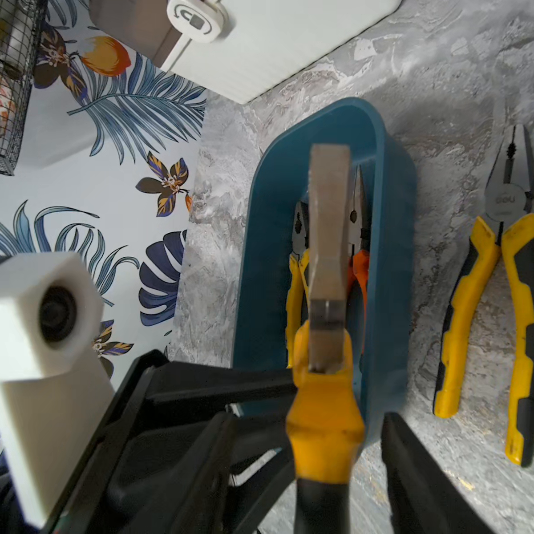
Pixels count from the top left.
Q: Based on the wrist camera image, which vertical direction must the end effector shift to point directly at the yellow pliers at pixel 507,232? Up
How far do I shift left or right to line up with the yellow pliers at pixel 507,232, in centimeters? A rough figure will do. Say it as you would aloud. Eleven centimetres to the right
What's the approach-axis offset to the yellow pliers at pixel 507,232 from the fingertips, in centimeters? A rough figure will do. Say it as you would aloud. Ten centimetres
